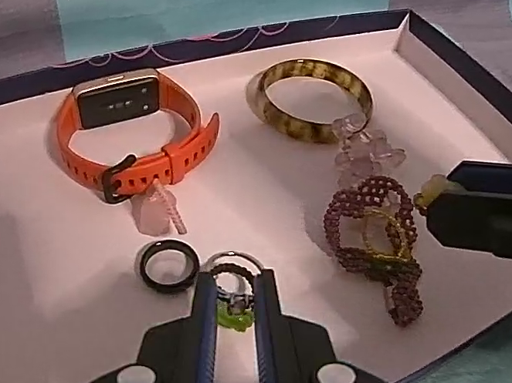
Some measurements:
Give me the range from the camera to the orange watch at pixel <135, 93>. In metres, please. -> Roughly 0.224 metres from the viewpoint.
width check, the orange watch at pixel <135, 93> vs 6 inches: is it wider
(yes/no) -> No
